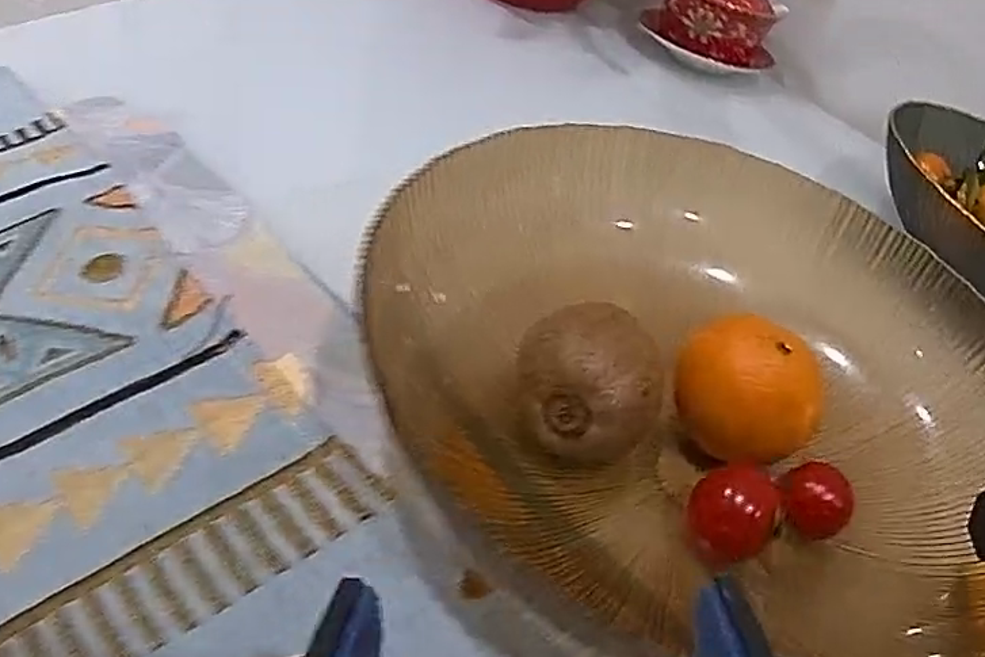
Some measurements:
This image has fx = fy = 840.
The width across the red tomato at <732, 511> works out to 3.2 cm.
The real width of the kiwi is roughly 4.9 cm.
The gold bowl lies at roughly 36.6 cm from the camera.
The z-distance from the camera to the kiwi is 27.6 cm.
Relative to the camera, the red tomato at <732, 511> sits at a depth of 26.7 cm.
